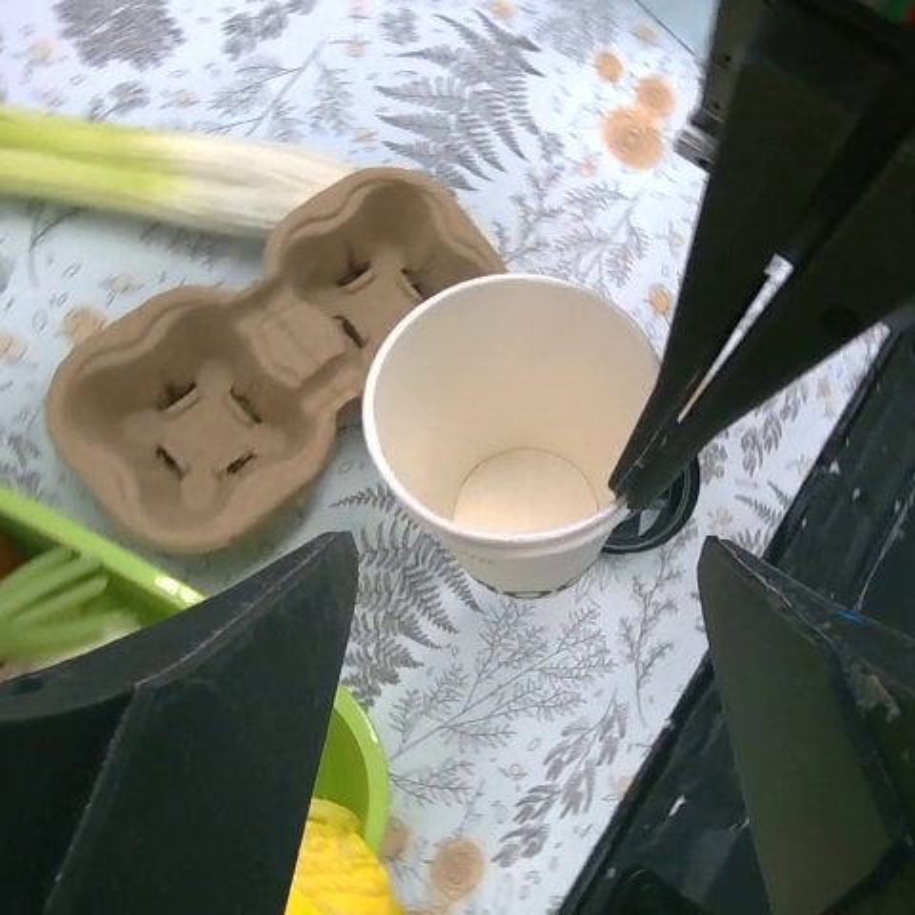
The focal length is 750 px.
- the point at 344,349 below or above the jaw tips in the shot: above
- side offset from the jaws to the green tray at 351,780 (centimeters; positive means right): -8
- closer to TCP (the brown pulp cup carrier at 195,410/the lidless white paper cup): lidless white paper cup
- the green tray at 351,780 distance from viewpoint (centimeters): 32
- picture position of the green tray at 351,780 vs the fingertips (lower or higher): lower
